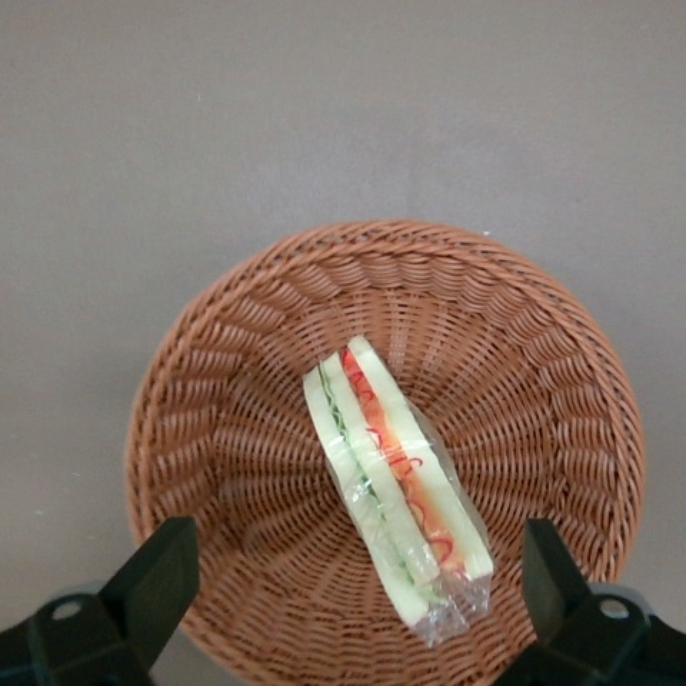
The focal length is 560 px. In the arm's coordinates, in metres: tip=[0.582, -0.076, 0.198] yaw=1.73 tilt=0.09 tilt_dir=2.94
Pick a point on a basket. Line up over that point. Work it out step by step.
Basket: pixel (485, 342)
Where the gripper would land: (372, 435)
Error right in the picture ≈ 0.069 m
Error up in the picture ≈ 0.043 m
Picture right, in the arm's axes = (cos(yaw), sin(yaw)) = (cos(1.73), sin(1.73)) = (-0.159, 0.987)
Picture up, in the arm's axes = (-sin(yaw), cos(yaw)) = (-0.987, -0.159)
Move = error right * picture right + error up * picture up = 0.069 * (-0.159, 0.987) + 0.043 * (-0.987, -0.159) = (-0.053, 0.061) m
Target = tip + move = (0.582, -0.076) + (-0.053, 0.061) = (0.529, -0.015) m
Length of the move = sqrt((-0.053)^2 + 0.061^2) = 0.081 m
Already lined up (within 0.02 m)? 0.081 >= 0.02, so no
